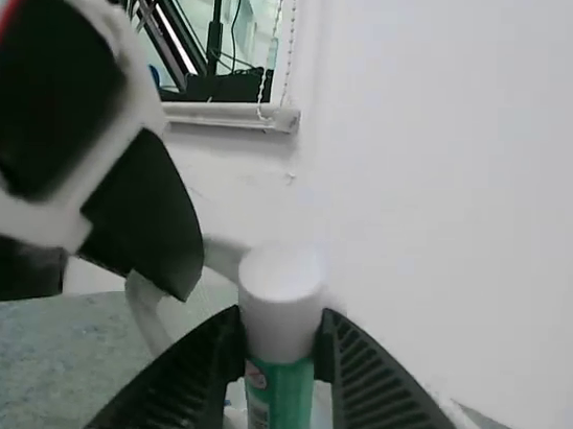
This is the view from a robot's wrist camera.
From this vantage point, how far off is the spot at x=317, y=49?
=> 56.4 cm
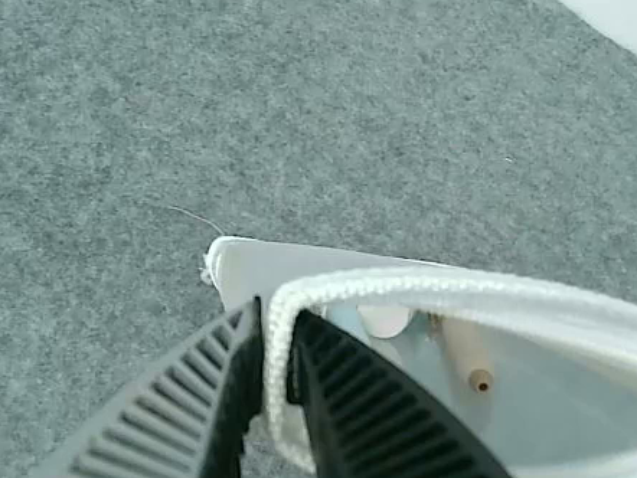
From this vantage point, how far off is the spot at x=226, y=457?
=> 10.0 cm
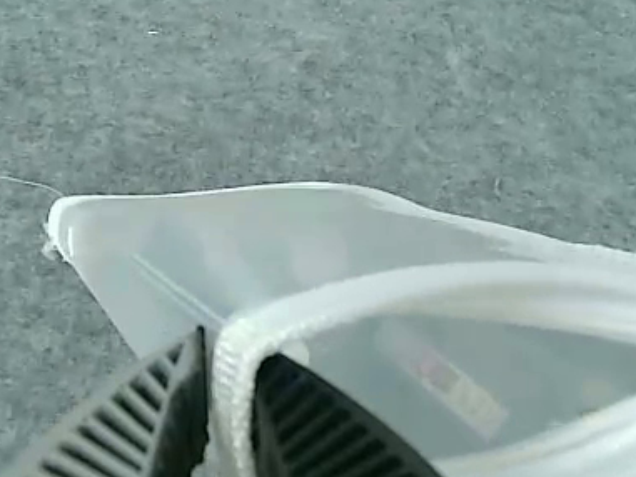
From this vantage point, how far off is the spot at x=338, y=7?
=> 43.9 cm
